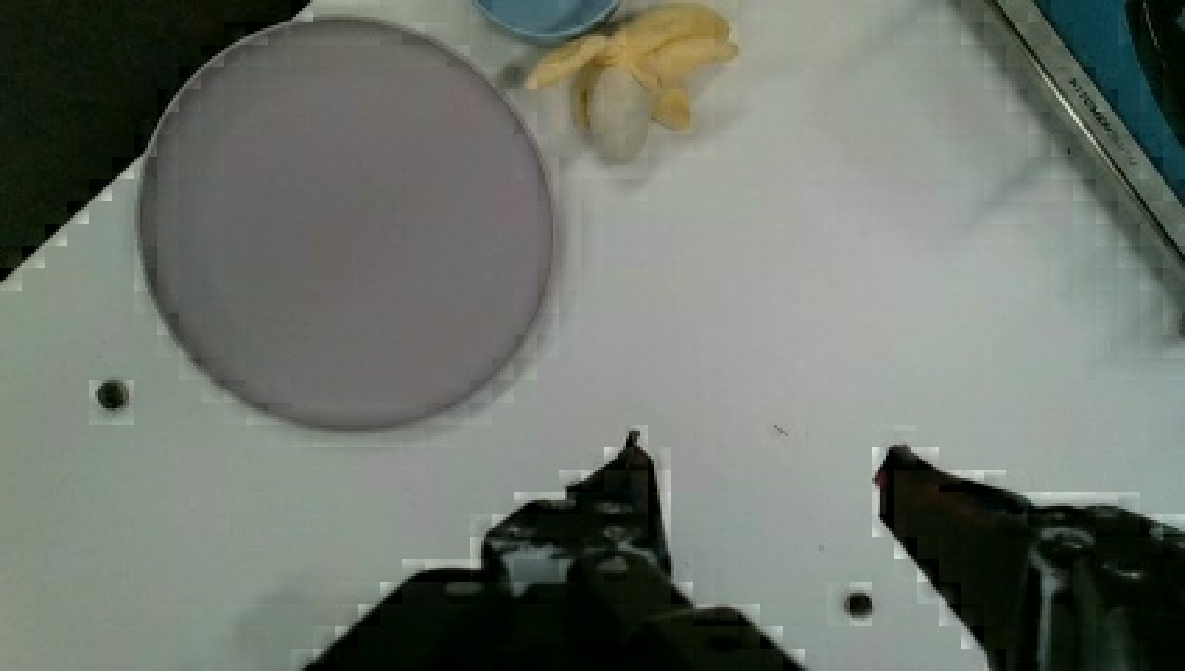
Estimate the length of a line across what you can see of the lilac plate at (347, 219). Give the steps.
Physical size ≈ 24.2 cm
Edges: (138, 225), (551, 225)
Apparent size = 551 - 138 = 413 px
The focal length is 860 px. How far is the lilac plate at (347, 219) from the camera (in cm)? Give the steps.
Depth = focal length * physical size / apparent size = 860 * 24.2 / 413 = 50.4 cm
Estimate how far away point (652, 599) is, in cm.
10.2
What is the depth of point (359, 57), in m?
0.52
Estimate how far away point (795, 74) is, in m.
0.55
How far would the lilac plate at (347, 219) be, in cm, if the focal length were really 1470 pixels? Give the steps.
Depth = focal length * physical size / apparent size = 1470 * 24.2 / 413 = 86.1 cm
